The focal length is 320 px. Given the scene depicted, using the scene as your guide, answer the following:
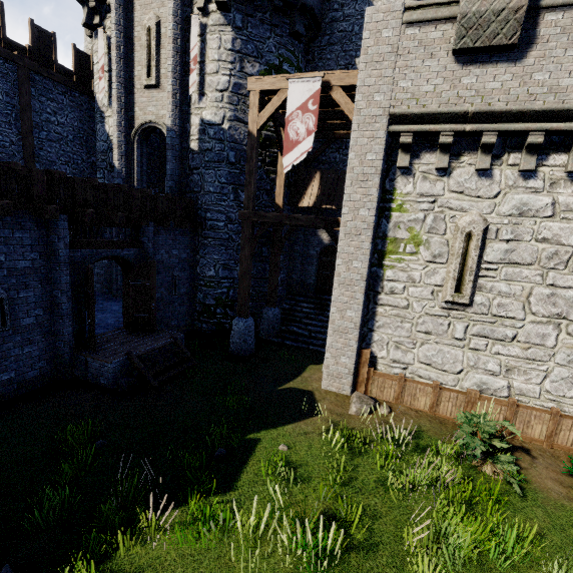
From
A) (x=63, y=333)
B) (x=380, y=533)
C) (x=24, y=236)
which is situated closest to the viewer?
(x=380, y=533)

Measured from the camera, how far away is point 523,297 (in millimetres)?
8320

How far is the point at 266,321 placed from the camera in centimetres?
1473

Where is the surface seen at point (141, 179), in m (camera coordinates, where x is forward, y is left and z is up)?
(15.68, 6.79, 5.01)

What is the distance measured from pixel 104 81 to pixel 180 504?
17624mm

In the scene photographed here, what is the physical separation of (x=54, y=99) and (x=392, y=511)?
20.0 meters

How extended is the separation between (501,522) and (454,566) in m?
1.81

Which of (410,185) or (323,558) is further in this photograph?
(410,185)

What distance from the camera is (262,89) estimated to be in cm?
1098

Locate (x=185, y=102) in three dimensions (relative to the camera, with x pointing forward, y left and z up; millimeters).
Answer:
(13865, 4152, 7626)

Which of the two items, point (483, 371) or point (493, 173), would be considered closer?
point (493, 173)

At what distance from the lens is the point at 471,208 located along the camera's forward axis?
28.1 feet

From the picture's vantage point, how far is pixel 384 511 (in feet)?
18.8

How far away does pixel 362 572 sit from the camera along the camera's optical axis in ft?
15.1

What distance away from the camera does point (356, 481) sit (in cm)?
641

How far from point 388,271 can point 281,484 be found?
6.37 metres

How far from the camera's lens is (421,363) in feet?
31.3

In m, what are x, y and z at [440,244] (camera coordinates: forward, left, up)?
(8.96, -4.38, 1.17)

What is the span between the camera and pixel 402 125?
8657mm

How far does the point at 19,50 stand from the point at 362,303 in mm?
18032

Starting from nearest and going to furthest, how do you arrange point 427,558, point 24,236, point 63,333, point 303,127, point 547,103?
point 427,558, point 547,103, point 24,236, point 63,333, point 303,127

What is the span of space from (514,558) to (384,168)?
906 centimetres
